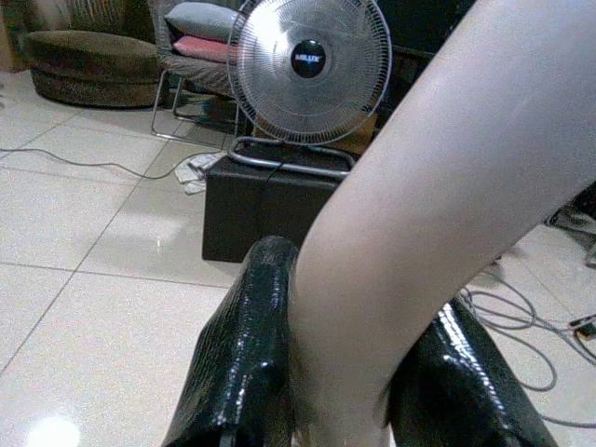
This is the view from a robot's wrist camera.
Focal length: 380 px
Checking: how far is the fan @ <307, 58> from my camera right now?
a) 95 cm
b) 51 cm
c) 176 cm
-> a) 95 cm
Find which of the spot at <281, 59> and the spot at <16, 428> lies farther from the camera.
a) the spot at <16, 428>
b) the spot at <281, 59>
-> b) the spot at <281, 59>
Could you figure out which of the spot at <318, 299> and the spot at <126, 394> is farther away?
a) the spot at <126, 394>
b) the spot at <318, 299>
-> a) the spot at <126, 394>
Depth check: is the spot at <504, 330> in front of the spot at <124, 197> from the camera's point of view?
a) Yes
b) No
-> a) Yes
